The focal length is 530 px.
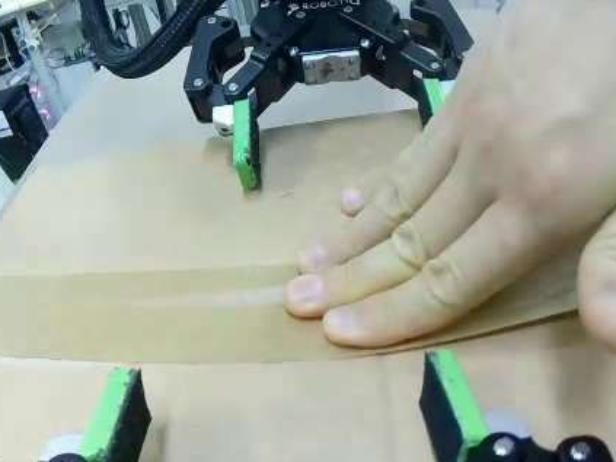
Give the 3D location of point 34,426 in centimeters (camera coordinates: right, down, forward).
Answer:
(-9.1, 6.7, 15.3)

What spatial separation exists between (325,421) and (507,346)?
0.070 meters

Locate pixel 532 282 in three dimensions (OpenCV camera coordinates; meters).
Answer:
(0.083, 0.019, 0.183)

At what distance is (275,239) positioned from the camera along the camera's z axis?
8.93 inches

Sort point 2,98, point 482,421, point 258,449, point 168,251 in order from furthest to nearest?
point 2,98 → point 168,251 → point 258,449 → point 482,421

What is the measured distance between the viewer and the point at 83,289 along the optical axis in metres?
0.210

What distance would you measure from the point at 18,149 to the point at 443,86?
6.467 ft

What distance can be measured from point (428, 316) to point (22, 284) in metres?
0.173

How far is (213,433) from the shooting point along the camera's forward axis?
0.523 feet

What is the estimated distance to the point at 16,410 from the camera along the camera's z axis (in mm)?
158

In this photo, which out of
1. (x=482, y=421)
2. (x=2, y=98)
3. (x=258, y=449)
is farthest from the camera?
(x=2, y=98)

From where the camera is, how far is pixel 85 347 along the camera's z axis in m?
0.187

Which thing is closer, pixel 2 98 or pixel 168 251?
pixel 168 251

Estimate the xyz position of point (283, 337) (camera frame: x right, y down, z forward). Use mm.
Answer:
(-9, 39, 188)

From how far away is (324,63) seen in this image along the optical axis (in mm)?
265

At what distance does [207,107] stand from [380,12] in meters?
0.105

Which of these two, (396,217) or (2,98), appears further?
(2,98)

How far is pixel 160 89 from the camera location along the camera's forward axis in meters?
0.623

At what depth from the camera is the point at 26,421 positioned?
15.5 cm

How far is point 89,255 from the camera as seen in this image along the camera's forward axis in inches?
8.84

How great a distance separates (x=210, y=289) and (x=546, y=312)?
0.130 metres

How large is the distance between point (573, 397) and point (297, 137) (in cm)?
19.4

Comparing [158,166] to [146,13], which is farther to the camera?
[146,13]
